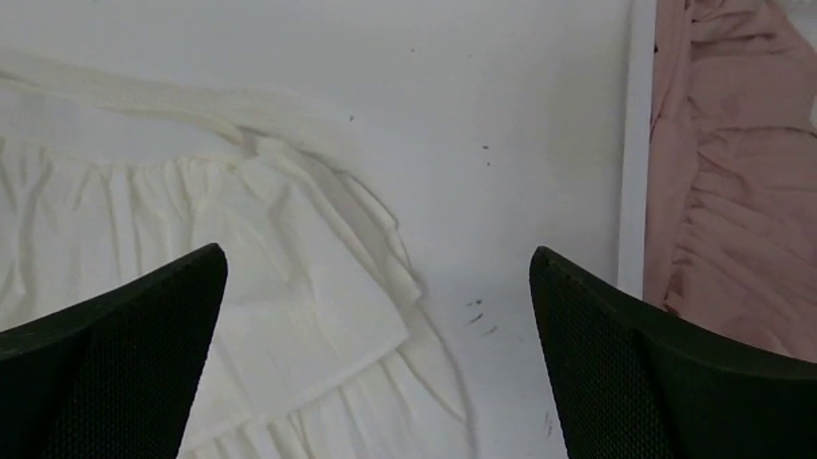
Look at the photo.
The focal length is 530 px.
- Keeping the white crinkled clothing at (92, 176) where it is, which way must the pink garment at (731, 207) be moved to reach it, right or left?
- Left.
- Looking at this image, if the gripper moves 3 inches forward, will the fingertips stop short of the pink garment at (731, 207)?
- Yes.
